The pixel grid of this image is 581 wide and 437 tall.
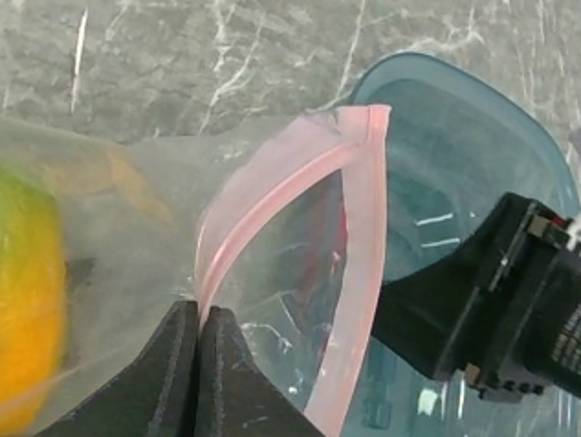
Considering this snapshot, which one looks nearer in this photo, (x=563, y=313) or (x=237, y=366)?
(x=237, y=366)

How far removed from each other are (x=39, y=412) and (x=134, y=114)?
0.200m

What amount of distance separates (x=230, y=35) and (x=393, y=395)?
0.274 metres

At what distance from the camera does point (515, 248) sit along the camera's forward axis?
355 mm

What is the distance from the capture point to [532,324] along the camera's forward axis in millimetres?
350

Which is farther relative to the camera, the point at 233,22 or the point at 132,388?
the point at 233,22

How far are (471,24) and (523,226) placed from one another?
33.6 centimetres

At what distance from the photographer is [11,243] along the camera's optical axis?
269 millimetres

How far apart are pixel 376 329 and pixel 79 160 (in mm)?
187

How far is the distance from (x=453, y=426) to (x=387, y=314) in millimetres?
204

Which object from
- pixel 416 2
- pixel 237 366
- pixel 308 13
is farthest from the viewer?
pixel 416 2

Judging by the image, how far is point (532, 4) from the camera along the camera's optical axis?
70.9cm

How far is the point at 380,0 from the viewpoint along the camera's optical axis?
1.851 ft

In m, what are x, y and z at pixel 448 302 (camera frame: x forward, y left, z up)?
(0.373, -0.080, -0.043)

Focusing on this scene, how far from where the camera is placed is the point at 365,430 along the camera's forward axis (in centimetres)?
49.6

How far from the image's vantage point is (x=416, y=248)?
55.1 cm

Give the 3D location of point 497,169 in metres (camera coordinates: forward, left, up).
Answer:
(0.612, -0.171, 0.040)

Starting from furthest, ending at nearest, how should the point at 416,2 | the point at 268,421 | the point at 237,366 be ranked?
the point at 416,2
the point at 237,366
the point at 268,421

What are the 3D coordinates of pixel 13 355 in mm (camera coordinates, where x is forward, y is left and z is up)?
(258, 103, -51)

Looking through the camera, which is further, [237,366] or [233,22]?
[233,22]

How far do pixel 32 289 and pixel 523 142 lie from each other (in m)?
0.471

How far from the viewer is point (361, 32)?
546mm

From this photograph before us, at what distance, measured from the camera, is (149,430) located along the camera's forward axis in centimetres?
8.1
